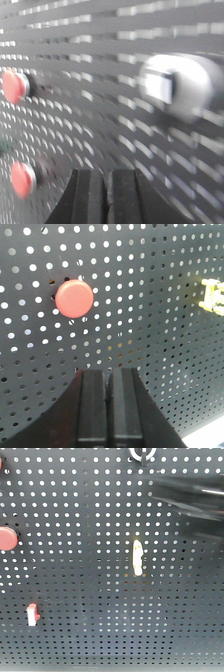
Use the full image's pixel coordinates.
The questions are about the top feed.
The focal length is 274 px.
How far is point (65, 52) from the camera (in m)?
0.250
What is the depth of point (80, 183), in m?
0.096
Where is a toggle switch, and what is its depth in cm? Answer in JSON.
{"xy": [180, 86], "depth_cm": 15.4}
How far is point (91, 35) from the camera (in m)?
0.218
